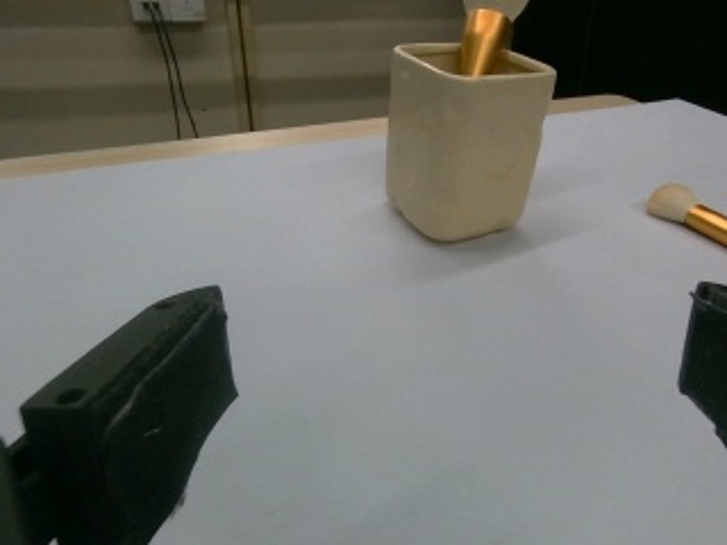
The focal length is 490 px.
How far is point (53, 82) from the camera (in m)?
1.172
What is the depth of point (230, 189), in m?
0.368
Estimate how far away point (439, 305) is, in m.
0.277
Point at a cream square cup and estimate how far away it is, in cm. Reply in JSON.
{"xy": [469, 139], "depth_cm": 27.9}
